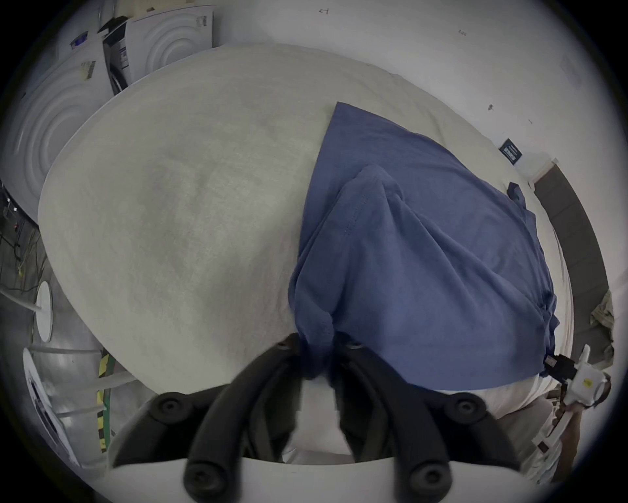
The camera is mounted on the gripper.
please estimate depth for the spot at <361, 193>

6.0 in

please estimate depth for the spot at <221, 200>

5.2 in

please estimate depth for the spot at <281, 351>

3.3 in

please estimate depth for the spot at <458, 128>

15.1 in

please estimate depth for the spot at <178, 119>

6.3 in

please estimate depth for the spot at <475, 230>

7.1 in

